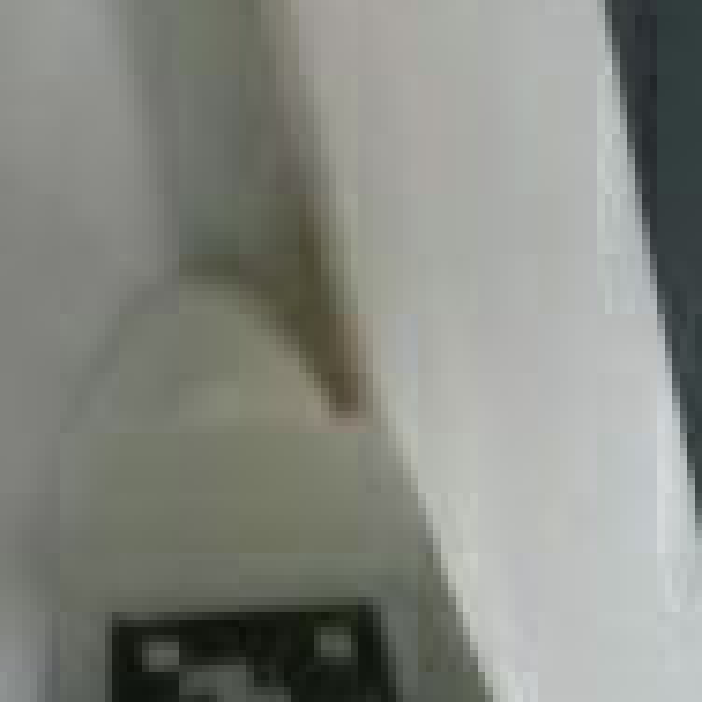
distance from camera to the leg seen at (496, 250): 11.5 centimeters.
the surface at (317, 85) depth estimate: 10.9 centimeters.
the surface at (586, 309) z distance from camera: 11.7 centimeters.
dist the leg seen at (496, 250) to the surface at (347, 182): 1.5 centimeters.
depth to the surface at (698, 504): 15.5 centimeters.
